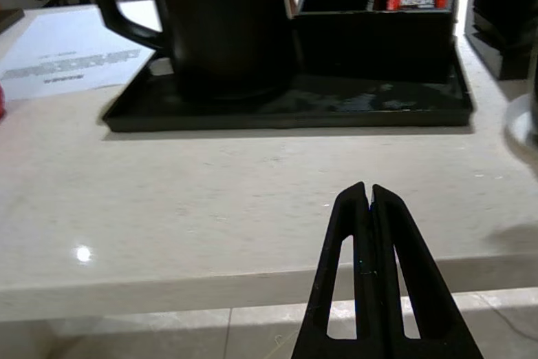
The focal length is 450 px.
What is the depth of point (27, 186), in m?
0.39
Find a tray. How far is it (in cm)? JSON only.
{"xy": [325, 101], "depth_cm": 45.0}
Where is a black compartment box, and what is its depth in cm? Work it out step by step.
Position in the image: (364, 40)
Opposite edges: (295, 25), (453, 25)
Apparent size = 453 − 295 = 158 px
Actual size ≈ 16.4 cm
Distance = focal length × actual size ÷ apparent size = 450 × 16.4 ÷ 158 = 46.7 cm
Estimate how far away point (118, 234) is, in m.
0.34
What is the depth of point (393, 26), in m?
0.45
